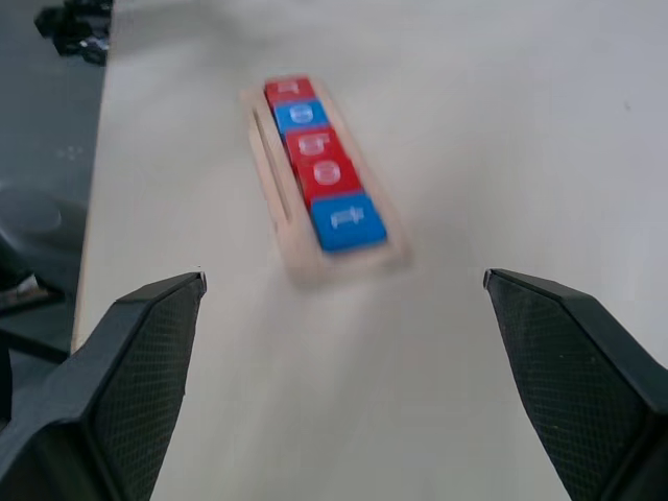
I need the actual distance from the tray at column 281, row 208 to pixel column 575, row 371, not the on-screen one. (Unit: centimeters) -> 18 centimetres
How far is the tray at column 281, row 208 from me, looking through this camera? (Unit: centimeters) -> 23 centimetres
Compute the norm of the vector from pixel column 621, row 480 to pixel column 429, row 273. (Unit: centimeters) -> 14 centimetres
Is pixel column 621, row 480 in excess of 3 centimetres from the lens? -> yes
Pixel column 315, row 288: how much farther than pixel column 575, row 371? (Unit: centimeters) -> 12 centimetres
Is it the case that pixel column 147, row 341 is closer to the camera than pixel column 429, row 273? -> yes
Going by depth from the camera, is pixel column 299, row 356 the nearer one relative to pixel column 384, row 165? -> yes
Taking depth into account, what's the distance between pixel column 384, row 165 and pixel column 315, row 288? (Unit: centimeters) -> 9 centimetres
